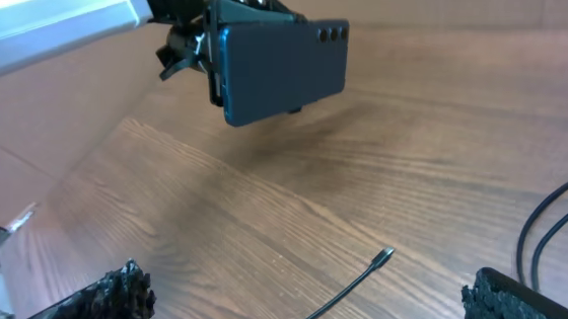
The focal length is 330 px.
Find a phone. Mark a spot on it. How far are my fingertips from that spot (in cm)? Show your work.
Where the fingertips would meet: pixel (313, 283), depth: about 9.5 cm
Phone: pixel (282, 58), depth: about 27.5 cm
Forward = object depth - fingertip depth = 27.5 - 9.5 = 18.0 cm
Right of the fingertips: about -2.7 cm
Down from the fingertips: about -12.2 cm
Straight-line distance = sqrt(forward^2 + right^2 + down^2) = sqrt(18.0^2 + (-2.7)^2 + (-12.2)^2) = 21.9 cm
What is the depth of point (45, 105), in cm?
79.5
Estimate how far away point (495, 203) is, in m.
0.35
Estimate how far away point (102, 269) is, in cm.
56.9
